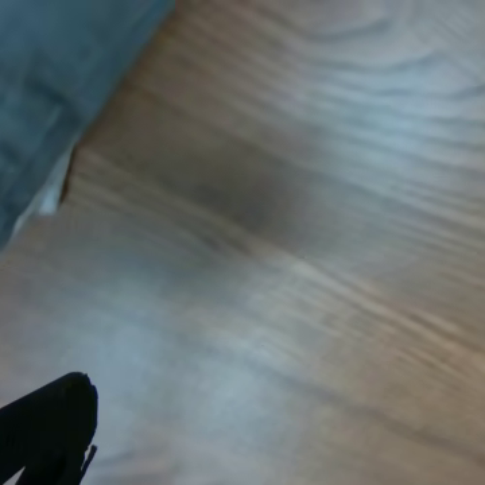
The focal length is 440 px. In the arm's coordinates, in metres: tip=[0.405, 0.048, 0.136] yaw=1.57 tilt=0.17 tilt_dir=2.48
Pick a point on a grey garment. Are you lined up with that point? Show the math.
Grey garment: at (0, 69)
Spot straight below the gripper: (275, 223)
Gap right in the image ≈ -0.086 m
Gap up in the image ≈ 0.070 m
Image right, in the arm's axes = (cos(yaw), sin(yaw)) = (cos(1.57), sin(1.57)) = (0.001, 1.000)
Image up, in the arm's axes = (-sin(yaw), cos(yaw)) = (-1.000, 0.001)
Move = gap right · image right + gap up · image up = -0.086 · (0.001, 1.000) + 0.070 · (-1.000, 0.001) = (-0.070, -0.086) m
New position = tip + move = (0.405, 0.048) + (-0.070, -0.086) = (0.335, -0.038) m
Distance to move = √((-0.070)² + (-0.086)²) = 0.111 m
Lined up (within 0.02 m)? 0.111 ≥ 0.02, so no
